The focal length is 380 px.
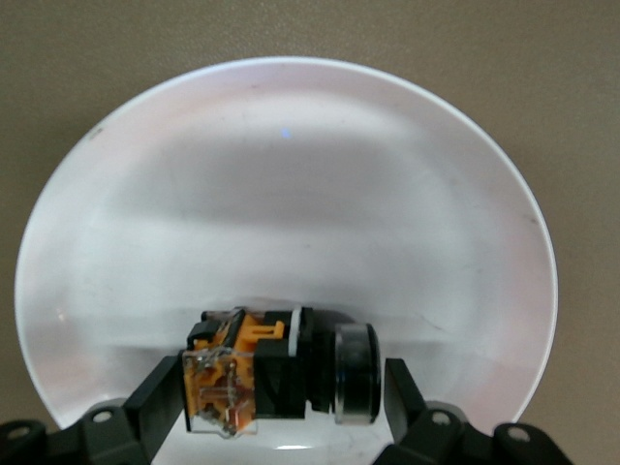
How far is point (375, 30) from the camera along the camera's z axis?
121 millimetres

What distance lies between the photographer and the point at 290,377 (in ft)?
0.406

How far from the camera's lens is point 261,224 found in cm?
13.7

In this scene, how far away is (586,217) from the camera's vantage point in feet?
0.469

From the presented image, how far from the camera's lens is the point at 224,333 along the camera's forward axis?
0.134 metres

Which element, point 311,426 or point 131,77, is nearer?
point 131,77

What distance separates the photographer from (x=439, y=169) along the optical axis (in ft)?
0.419

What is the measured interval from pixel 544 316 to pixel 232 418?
116 mm

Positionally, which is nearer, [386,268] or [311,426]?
[386,268]

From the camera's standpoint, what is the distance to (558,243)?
146 mm

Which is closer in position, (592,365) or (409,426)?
(409,426)

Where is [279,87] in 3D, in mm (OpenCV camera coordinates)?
(-10, -45, 115)

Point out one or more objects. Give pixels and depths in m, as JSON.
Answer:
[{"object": "pink plate", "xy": [291, 194], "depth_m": 0.134}]

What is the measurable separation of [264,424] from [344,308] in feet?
0.213

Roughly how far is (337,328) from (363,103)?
0.079 m

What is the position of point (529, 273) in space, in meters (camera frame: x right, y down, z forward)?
(0.077, 0.014, 0.131)

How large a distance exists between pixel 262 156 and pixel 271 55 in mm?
33

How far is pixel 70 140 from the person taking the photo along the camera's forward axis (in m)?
0.128
